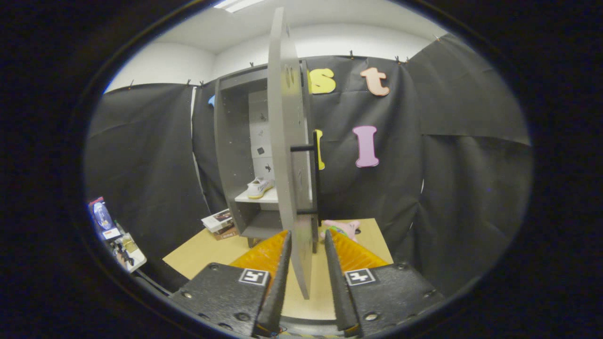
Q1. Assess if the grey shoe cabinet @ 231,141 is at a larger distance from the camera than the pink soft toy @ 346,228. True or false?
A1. False.

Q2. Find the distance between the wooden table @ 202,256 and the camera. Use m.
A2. 0.601 metres.

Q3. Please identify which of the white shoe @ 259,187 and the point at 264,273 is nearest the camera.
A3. The point at 264,273.

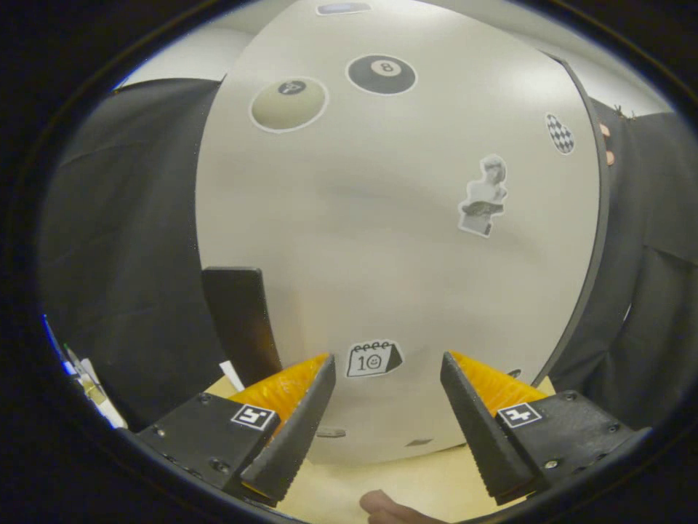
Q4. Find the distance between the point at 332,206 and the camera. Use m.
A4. 0.132 metres.

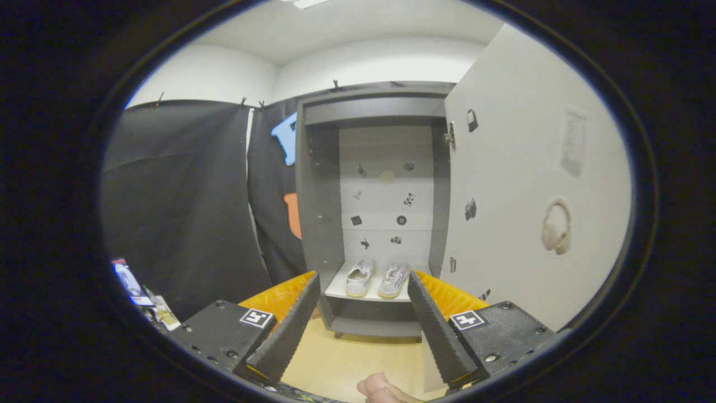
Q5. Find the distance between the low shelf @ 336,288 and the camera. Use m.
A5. 0.541 metres.

